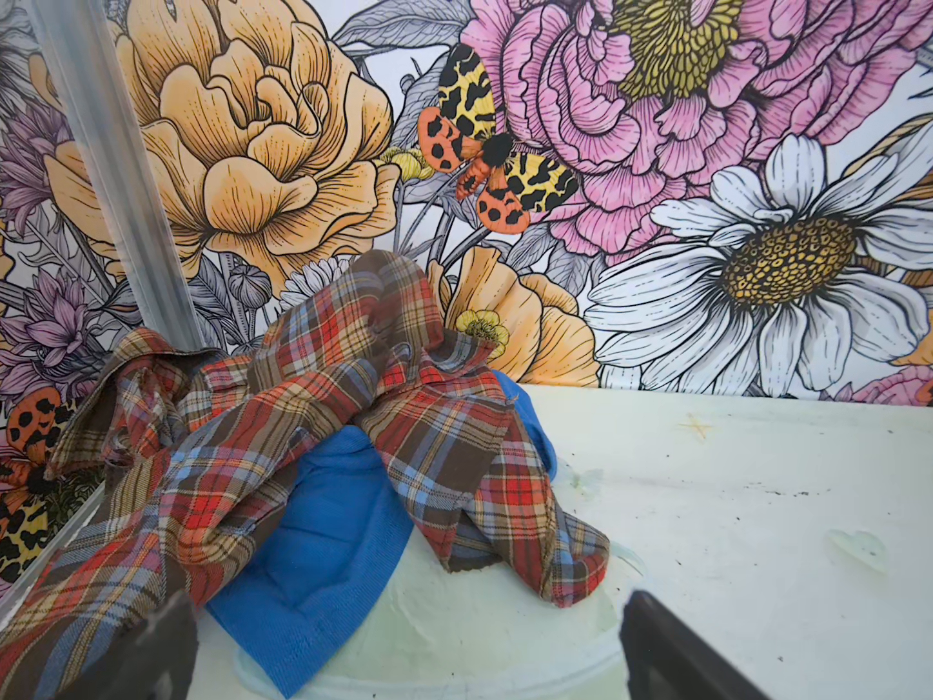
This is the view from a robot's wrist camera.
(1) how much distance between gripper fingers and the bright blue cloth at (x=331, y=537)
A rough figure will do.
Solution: 10 inches.
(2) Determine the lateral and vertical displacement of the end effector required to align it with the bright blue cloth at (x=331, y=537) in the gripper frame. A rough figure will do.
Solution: Left by 2 inches; down by 6 inches.
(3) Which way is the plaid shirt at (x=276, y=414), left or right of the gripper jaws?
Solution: Left.
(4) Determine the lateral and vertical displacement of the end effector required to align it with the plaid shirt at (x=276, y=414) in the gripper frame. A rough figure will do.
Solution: Left by 4 inches; down by 3 inches.
